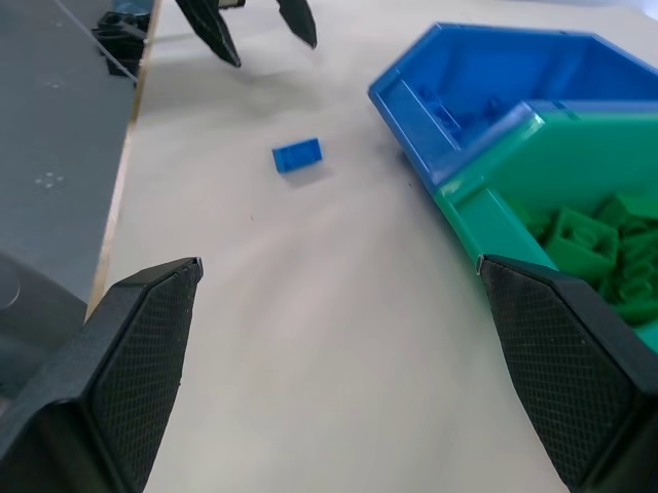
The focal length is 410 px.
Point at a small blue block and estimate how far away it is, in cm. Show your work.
Location: (295, 156)
Endpoints: (275, 162), (320, 149)
Span in pixels = √((320 - 275)² + (162 - 149)²) = 47 px
Real span ≈ 3.2 cm
Distance from the camera = focal length × real span / span in pixels = 410 × 3.2 / 47 = 27.9 cm
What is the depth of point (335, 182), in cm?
28.1
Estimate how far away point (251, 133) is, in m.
0.310
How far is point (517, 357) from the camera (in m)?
0.083
